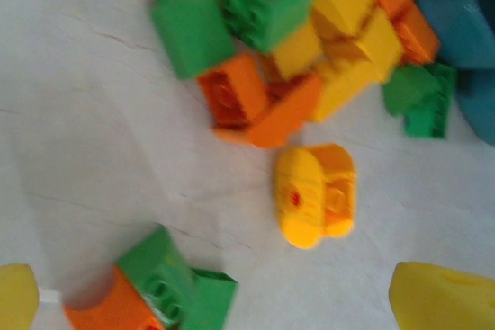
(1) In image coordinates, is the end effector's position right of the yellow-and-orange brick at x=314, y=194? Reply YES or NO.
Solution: NO
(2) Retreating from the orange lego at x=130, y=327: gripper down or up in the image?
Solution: up
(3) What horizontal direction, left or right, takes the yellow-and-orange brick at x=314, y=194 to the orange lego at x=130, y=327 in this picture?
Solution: left
